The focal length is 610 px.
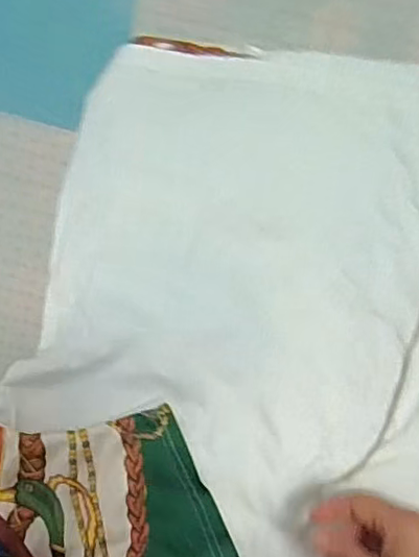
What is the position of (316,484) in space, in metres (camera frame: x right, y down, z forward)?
(0.088, 0.170, 0.477)

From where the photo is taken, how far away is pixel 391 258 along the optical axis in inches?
20.48

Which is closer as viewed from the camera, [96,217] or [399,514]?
[399,514]

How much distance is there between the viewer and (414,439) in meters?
0.482

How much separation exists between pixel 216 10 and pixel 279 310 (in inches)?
9.86

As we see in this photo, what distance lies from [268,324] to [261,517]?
0.161 m

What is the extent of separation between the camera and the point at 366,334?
1.672 ft

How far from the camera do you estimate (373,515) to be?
378 millimetres

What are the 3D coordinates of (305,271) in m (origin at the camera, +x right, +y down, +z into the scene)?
(0.080, -0.002, 0.521)

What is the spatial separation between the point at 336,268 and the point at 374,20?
0.199 meters

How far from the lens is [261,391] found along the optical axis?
1.639 feet

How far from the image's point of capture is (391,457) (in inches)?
18.87

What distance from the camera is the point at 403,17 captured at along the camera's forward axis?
0.543 metres

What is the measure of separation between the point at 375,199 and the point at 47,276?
0.278m

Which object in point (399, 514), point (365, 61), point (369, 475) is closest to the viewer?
point (399, 514)

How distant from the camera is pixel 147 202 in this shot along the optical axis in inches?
20.31

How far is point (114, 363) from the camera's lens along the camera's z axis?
0.497 m

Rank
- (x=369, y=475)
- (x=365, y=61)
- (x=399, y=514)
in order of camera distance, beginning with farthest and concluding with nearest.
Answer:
1. (x=365, y=61)
2. (x=369, y=475)
3. (x=399, y=514)

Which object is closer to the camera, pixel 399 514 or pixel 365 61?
pixel 399 514

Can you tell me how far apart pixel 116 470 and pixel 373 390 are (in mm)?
224

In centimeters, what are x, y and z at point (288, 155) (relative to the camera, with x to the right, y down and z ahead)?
(6.4, -9.4, 52.4)

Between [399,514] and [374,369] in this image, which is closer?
[399,514]

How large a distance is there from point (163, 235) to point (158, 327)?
0.075m
